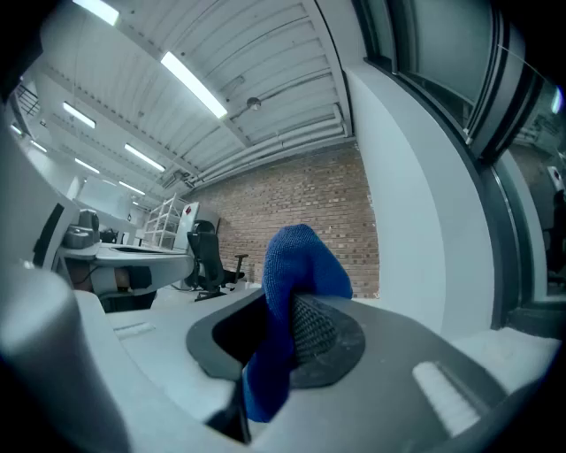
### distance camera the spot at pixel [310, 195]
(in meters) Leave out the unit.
1.751

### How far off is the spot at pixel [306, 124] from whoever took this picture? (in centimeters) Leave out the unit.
185.3

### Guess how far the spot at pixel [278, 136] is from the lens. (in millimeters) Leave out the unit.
1816

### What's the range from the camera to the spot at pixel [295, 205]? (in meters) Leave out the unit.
1.815

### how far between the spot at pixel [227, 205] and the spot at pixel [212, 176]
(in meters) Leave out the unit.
0.927

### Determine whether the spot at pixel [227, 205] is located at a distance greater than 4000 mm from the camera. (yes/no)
No

